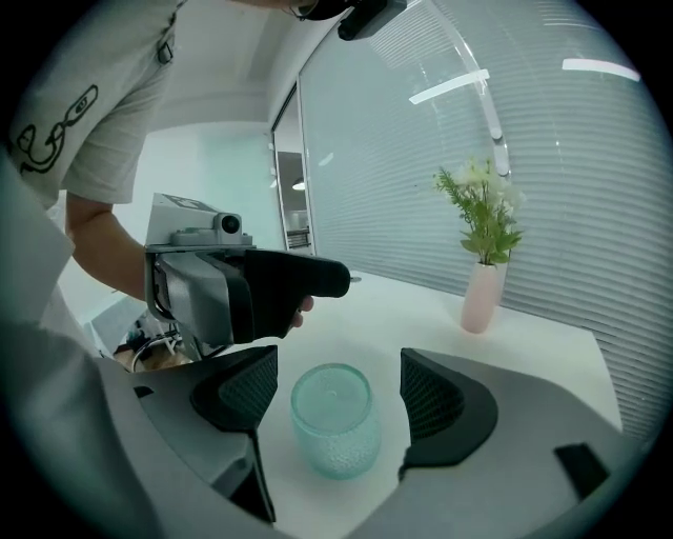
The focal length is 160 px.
viewer distance to the spot at pixel (411, 322): 32 cm.
deeper object, the spot at pixel (263, 161) vs the spot at pixel (391, 408): The spot at pixel (263, 161).
sensor-to-spot at pixel (288, 154) distance: 181 cm.
the spot at pixel (330, 355) distance from lens: 27 cm.
